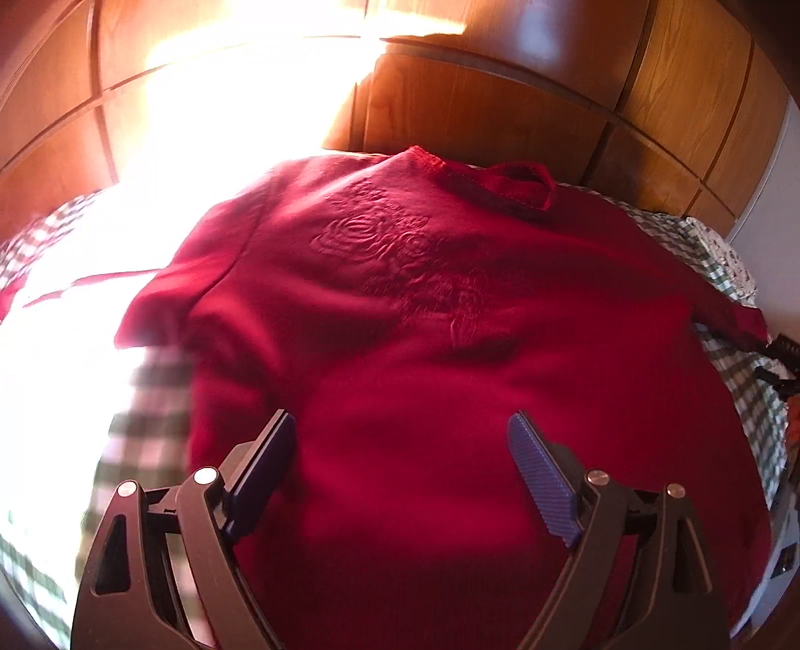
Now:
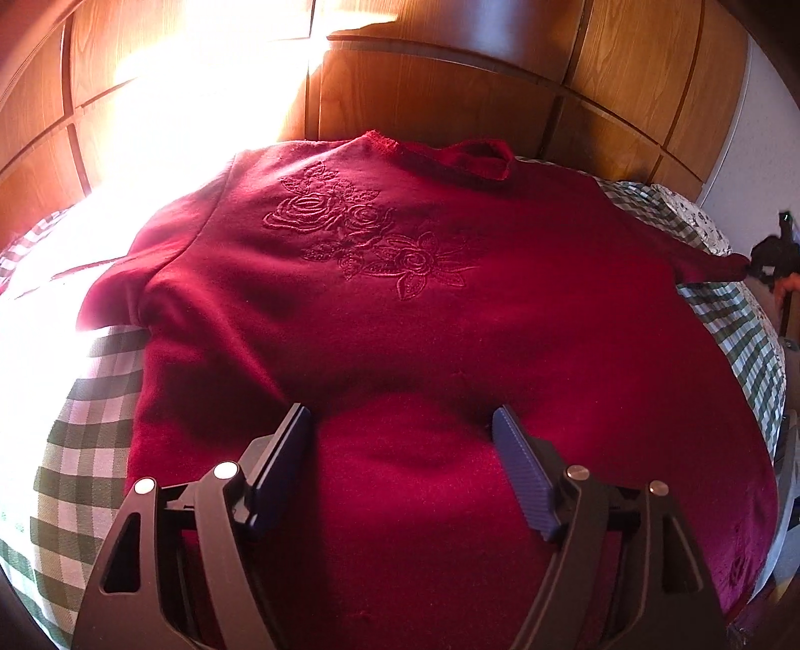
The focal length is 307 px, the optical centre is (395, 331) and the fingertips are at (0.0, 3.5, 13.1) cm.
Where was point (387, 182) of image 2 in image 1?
[435, 206]
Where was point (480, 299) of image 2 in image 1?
[516, 339]
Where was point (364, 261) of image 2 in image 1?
[418, 299]
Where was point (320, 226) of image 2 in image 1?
[371, 256]
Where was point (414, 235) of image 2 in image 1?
[465, 271]
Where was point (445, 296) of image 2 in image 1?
[490, 339]
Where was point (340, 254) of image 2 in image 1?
[394, 290]
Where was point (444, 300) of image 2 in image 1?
[488, 343]
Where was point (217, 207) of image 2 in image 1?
[260, 223]
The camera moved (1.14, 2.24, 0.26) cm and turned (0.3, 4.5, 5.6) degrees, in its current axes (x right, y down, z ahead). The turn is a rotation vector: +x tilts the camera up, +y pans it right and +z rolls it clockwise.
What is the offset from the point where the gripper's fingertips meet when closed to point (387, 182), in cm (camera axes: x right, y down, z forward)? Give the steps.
Same point in image 1: (435, 206)
Lens distortion: too large to triangulate
Depth by eye ≈ 19.1 cm
Right of the camera ≈ -0.5 cm
Down from the camera ≈ -10.1 cm
From the fingertips = (right, down, depth) - fingertips = (-0.5, -10.1, 19.1) - (0.0, 3.5, 13.1) = (-0.5, -13.6, 6.0) cm
Between the fingers? no
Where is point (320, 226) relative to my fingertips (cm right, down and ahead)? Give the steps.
Same point in image 1: (371, 256)
Lens distortion: too large to triangulate
Depth by eye ≈ 15.8 cm
Right of the camera ≈ -4.1 cm
Down from the camera ≈ -5.7 cm
From the fingertips = (right, down, depth) - fingertips = (-4.1, -5.7, 15.8) - (0.0, 3.5, 13.1) = (-4.1, -9.2, 2.7) cm
Between the fingers? no
